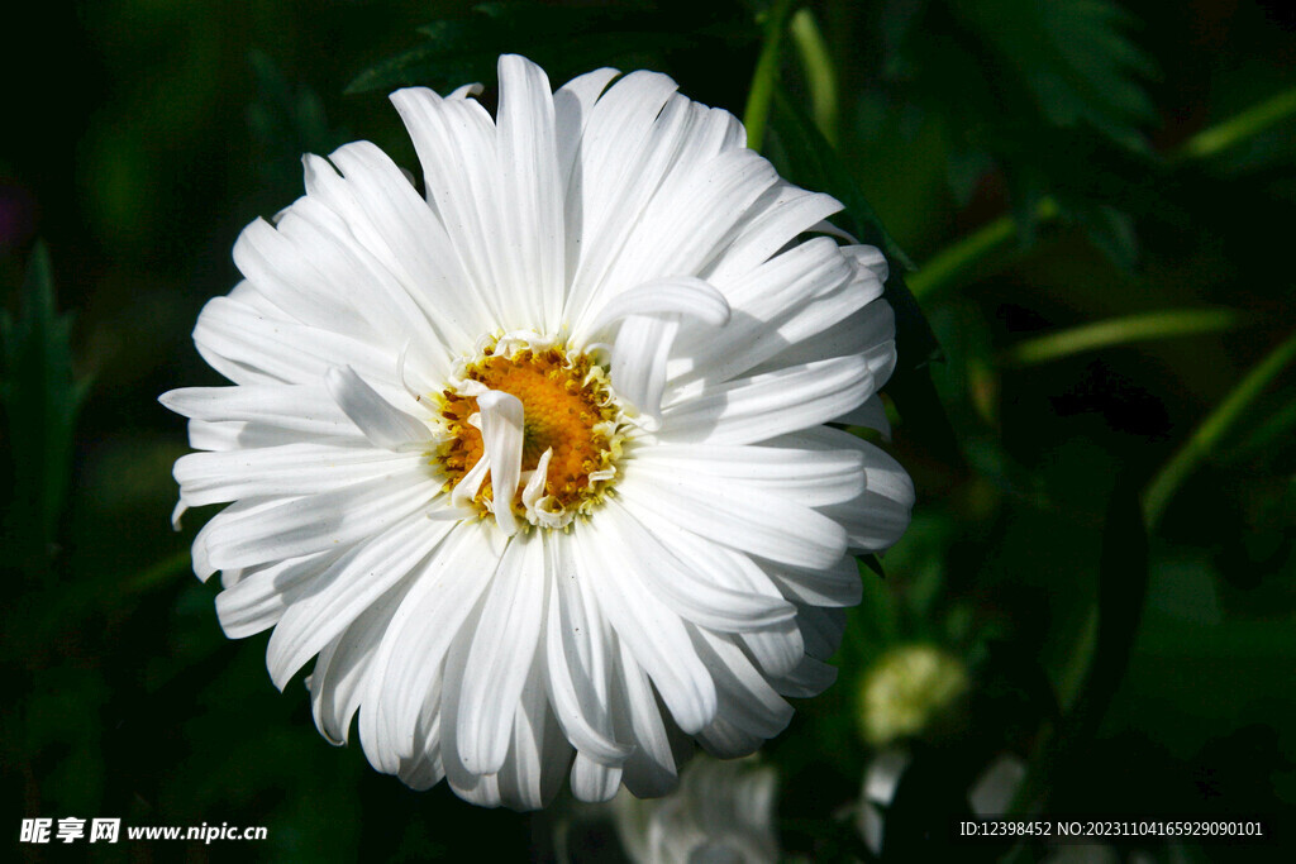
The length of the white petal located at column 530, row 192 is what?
The actual length of the white petal located at column 530, row 192 is close to 3 cm.
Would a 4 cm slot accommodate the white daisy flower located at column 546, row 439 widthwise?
No.
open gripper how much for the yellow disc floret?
In reality, the yellow disc floret is 2 cm wide.
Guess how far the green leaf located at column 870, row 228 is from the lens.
From the lens, the green leaf located at column 870, row 228 is about 16 cm away.
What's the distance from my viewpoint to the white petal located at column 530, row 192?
From the viewpoint of this photo, the white petal located at column 530, row 192 is 15 cm away.
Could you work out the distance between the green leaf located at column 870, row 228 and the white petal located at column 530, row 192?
The distance from the green leaf located at column 870, row 228 to the white petal located at column 530, row 192 is 4 cm.
